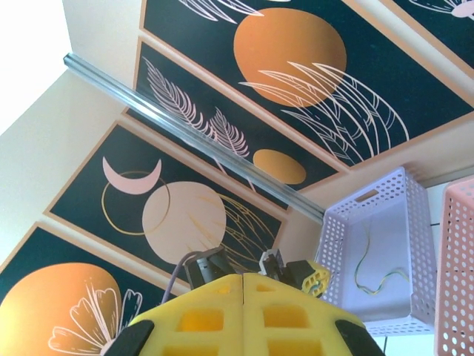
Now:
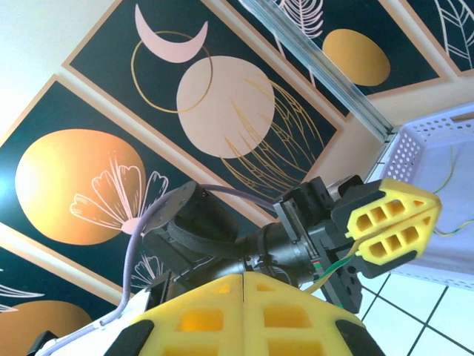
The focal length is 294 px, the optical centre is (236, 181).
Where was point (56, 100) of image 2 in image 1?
[37, 243]
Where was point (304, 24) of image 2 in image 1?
[235, 149]
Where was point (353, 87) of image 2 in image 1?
[285, 187]
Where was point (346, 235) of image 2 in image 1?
hidden
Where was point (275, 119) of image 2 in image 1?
[228, 223]
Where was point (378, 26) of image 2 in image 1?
[286, 145]
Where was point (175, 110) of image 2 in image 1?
[142, 232]
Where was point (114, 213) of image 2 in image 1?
[92, 338]
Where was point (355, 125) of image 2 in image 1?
[296, 215]
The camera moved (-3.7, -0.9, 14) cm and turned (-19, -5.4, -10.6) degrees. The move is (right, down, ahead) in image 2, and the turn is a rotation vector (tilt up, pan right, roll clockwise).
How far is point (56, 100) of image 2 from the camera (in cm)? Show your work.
Same point in image 1: (37, 243)
Lens distortion: small
Corrected for the turn = (37, 243) rotated by (19, 5.4, 10.6) degrees = (75, 111)
Disparity in x = 75 - 56 = 19 px
Pixels from centre = 75 - 236 = -161 px
Depth = (focal length * move right - pixels from centre * move ahead) / disparity = (294 * (-3.7) - (-161) * 14) / 19 = (-1087.8 - (-2254)) / 19 = 1166.2 / 19 = 61.4 cm
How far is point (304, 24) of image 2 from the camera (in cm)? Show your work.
Same point in image 1: (235, 149)
Lens distortion: small
Corrected for the turn = (235, 149) rotated by (19, 5.4, 10.6) degrees = (280, 46)
Disparity in x = 280 - 304 = -24 px
Pixels from centre = 280 - 236 = 44 px
Depth = (focal length * move right - pixels from centre * move ahead) / disparity = (294 * (-3.7) - 44 * 14) / (-24) = (-1087.8 - 616) / (-24) = -1703.8 / (-24) = 71.0 cm
